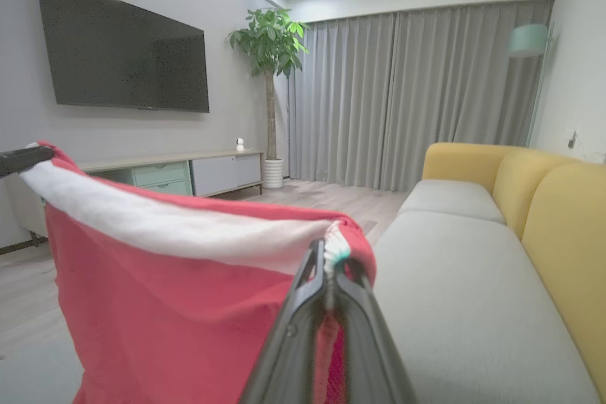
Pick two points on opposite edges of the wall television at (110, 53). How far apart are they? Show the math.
True size ~ 120.0 cm
Endpoints: (47, 50), (205, 58)
Size in the image = sqrt((205 - 47)**2 + (58 - 50)**2) = 158 px
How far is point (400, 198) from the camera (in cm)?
321.9
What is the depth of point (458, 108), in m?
3.114
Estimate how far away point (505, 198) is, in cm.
166.9
